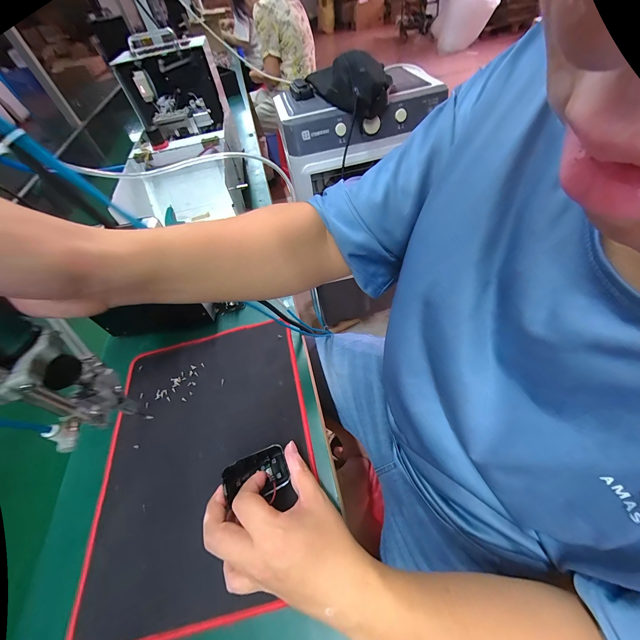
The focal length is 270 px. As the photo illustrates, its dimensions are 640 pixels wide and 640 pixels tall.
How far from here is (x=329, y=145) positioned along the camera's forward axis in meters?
0.656

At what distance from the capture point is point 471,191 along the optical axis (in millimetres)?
214

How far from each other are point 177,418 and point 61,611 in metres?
0.197

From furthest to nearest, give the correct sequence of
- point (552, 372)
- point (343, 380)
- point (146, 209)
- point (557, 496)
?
point (146, 209)
point (343, 380)
point (557, 496)
point (552, 372)

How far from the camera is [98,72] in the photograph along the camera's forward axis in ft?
5.209

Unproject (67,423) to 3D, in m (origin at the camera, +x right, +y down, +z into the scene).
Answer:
(-0.187, 0.076, 0.200)

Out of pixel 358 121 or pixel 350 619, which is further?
pixel 358 121

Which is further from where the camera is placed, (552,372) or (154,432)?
(154,432)

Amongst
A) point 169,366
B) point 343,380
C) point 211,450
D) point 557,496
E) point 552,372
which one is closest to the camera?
point 552,372

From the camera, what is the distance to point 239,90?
1285 mm

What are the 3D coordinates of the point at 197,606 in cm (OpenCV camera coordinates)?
(-12.0, 28.2, 26.7)

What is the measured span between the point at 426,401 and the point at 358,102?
2.109ft

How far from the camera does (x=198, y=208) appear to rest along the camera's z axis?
64.4cm

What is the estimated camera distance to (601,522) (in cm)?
18.9

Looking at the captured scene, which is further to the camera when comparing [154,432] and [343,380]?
[343,380]

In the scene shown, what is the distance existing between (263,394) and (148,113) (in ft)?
2.181

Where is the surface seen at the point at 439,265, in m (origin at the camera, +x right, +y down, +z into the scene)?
(0.104, -0.047, 0.235)

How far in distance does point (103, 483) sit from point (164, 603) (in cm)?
14.7

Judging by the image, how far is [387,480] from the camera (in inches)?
18.07

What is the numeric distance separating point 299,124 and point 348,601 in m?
0.795

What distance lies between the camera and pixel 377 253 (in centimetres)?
29.7

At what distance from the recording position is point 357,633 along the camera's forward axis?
0.723 ft

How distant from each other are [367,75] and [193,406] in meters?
0.750
